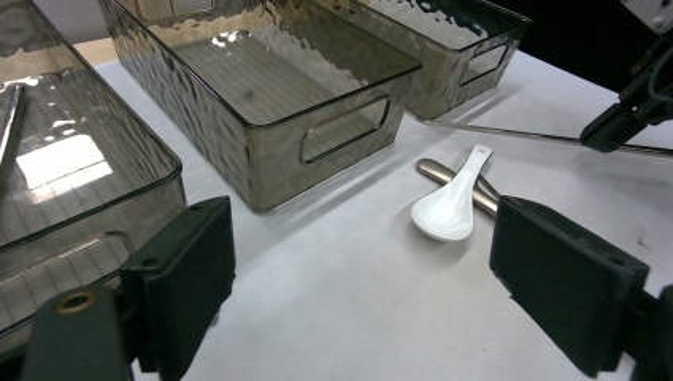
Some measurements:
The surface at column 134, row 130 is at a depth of 7.5 in.
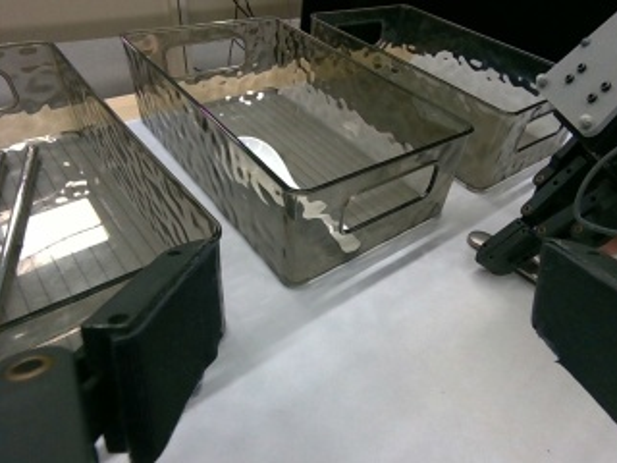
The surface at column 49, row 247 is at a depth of 10.9 in.
